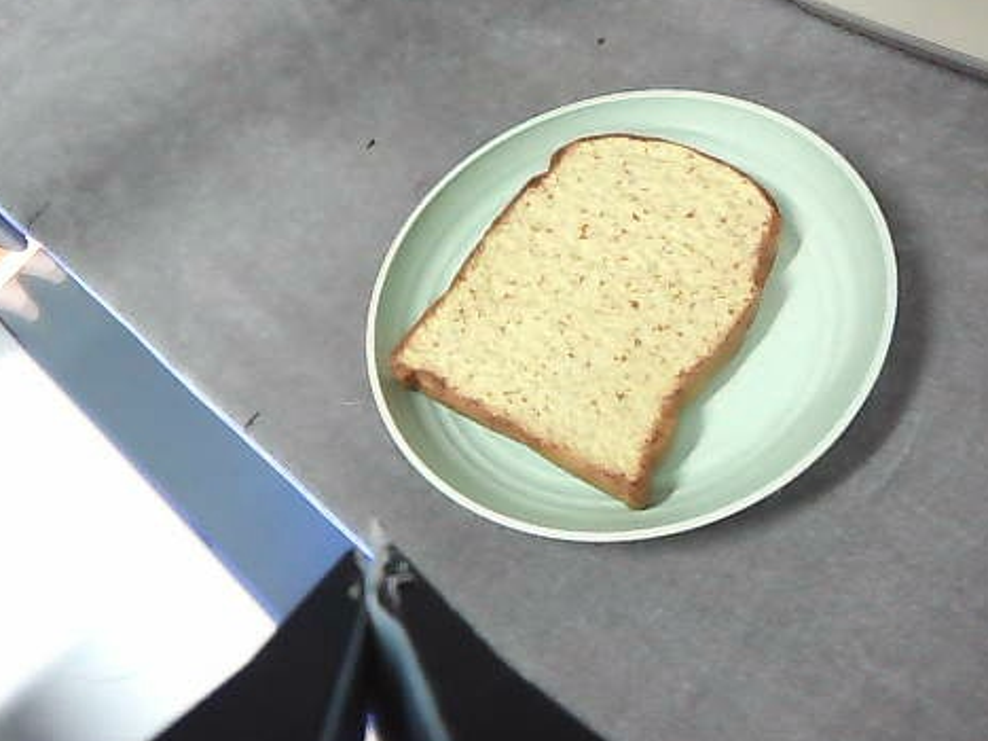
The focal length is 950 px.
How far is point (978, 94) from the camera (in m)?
0.375
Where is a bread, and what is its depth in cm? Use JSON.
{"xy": [608, 291], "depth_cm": 37.2}
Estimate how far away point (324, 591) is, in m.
0.113
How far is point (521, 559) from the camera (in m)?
0.362
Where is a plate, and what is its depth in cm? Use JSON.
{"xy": [802, 375], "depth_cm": 34.9}
